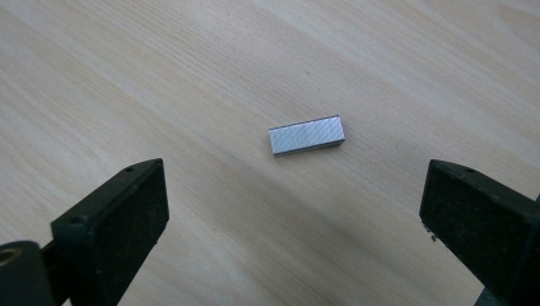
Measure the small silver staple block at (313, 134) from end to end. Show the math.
True span ~ 3.5 cm
Opposite edges: (270, 143), (343, 128)
Span in pixels = sqrt((343 - 270)**2 + (143 - 128)**2) = 75 px
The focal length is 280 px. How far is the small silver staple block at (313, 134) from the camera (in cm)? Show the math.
Depth = focal length * true span / span in pixels = 280 * 3.5 / 75 = 13.1 cm
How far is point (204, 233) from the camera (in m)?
0.14
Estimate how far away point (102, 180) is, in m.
0.14
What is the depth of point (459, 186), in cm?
7.5
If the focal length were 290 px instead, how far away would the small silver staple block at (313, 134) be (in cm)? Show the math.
Depth = focal length * true span / span in pixels = 290 * 3.5 / 75 = 13.5 cm
